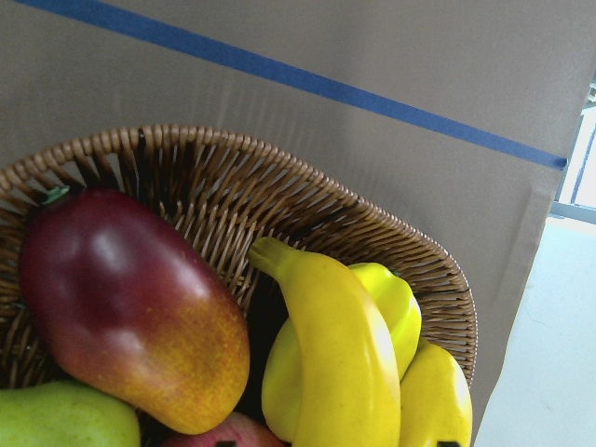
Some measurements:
<question>For the mango at pixel 122,307 and the surface at 142,45, whose distance to the camera is larger?</question>
<answer>surface at 142,45</answer>
<question>What's the extra depth of the surface at 132,77 beyond the surface at 53,203? Give it in mm. No need to be exact.</question>
<answer>35</answer>
<question>In this image, is the surface at 494,270 over 100 millimeters away from the camera?</question>
<answer>Yes</answer>
<question>Is the surface at 476,28 nearer the camera than the surface at 66,182, or is it the reverse?</question>
<answer>surface at 66,182</answer>
<question>Compute the depth of the surface at 17,114 in camera coordinates. Give it in mm. No need to be exact.</question>
<answer>174</answer>
<question>Taking depth into account, what's the distance between the surface at 17,114 and the mango at pixel 122,307? Give it in mm. No need to be exact.</question>
<answer>93</answer>
<question>Q: distance between the surface at 142,45 and the surface at 53,203? Give it in mm. No need to be exact.</question>
<answer>81</answer>
<question>what's the real distance the surface at 476,28 to the surface at 66,182
Give it in mm. No need to be exact.</question>
<answer>251</answer>
